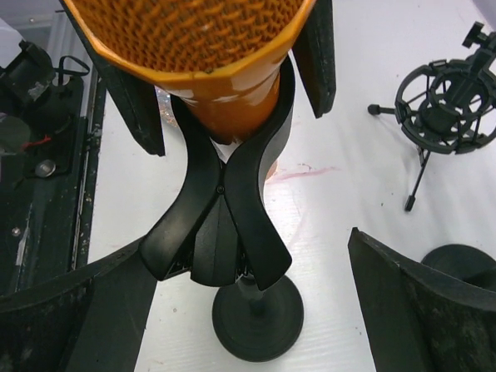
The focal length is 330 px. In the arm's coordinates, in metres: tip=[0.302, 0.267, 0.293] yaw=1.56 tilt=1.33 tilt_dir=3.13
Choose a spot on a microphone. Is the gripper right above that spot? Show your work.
Microphone: pixel (215, 50)
Where the gripper would land: (255, 240)
Gap right in the picture ≈ -0.003 m
Gap up in the picture ≈ 0.003 m
Picture right, in the arm's axes = (cos(yaw), sin(yaw)) = (cos(1.56), sin(1.56)) = (0.011, 1.000)
Picture up, in the arm's axes = (-sin(yaw), cos(yaw)) = (-1.000, 0.011)
Move = gap right · picture right + gap up · picture up = -0.003 · (0.011, 1.000) + 0.003 · (-1.000, 0.011) = (-0.003, -0.003) m
Target = tip + move = (0.302, 0.267) + (-0.003, -0.003) = (0.299, 0.264) m
Distance to move = √((-0.003)² + (-0.003)²) = 0.004 m
Lined up (within 0.02 m)? 0.004 < 0.02, so yes
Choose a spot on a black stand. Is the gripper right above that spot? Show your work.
Black stand: pixel (258, 324)
Where the gripper would land: (255, 240)
Gap right in the picture ≈ -0.008 m
Gap up in the picture ≈ -0.012 m
Picture right, in the arm's axes = (cos(yaw), sin(yaw)) = (cos(1.56), sin(1.56)) = (0.011, 1.000)
Picture up, in the arm's axes = (-sin(yaw), cos(yaw)) = (-1.000, 0.011)
Move = gap right · picture right + gap up · picture up = -0.008 · (0.011, 1.000) + (-0.012) · (-1.000, 0.011) = (0.012, -0.008) m
Target = tip + move = (0.302, 0.267) + (0.012, -0.008) = (0.314, 0.259) m
Distance to move = √(0.012² + (-0.008)²) = 0.014 m
Lined up (within 0.02 m)? 0.014 < 0.02, so yes
